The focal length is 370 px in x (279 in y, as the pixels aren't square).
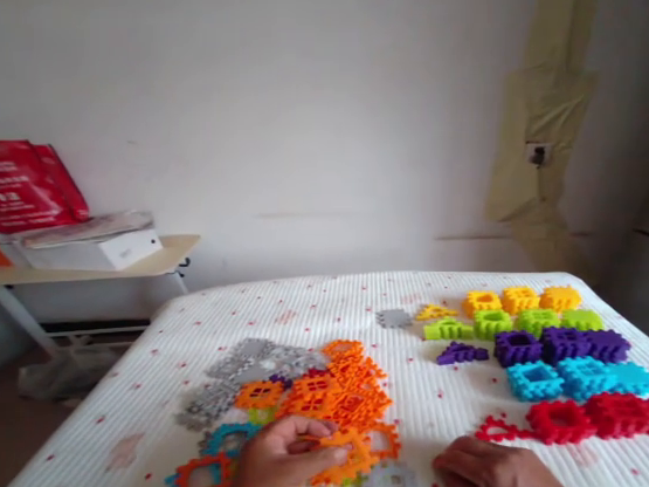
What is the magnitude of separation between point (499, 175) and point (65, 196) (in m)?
1.444

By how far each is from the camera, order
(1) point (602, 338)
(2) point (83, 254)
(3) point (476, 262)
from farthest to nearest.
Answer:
(3) point (476, 262), (2) point (83, 254), (1) point (602, 338)

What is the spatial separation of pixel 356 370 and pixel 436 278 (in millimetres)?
369

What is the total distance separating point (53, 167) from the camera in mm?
1369

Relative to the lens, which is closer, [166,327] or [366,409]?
[366,409]

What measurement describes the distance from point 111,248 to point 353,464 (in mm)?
1111

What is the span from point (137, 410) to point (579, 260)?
1.562 meters

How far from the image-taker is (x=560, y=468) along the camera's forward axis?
0.290 metres

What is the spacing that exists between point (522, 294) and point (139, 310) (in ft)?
5.598

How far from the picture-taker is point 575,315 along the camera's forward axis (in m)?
0.509

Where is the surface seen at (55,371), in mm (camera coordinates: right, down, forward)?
(-915, 594, 1339)

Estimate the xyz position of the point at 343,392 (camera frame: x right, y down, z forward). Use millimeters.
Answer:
(23, 246, 427)

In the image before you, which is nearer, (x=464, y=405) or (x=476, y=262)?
(x=464, y=405)

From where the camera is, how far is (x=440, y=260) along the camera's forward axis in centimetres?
143.2

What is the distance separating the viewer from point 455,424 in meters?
0.366

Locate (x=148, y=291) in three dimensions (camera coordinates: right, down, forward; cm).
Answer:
(-74.0, 28.3, 169.5)

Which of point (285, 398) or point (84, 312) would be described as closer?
point (285, 398)

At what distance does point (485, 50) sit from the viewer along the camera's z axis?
119.1cm

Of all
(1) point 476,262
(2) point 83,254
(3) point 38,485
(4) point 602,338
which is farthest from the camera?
(1) point 476,262

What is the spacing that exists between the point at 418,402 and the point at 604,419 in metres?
0.203

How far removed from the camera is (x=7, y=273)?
138.8 cm

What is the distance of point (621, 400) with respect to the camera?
317 millimetres

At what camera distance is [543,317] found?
1.669ft
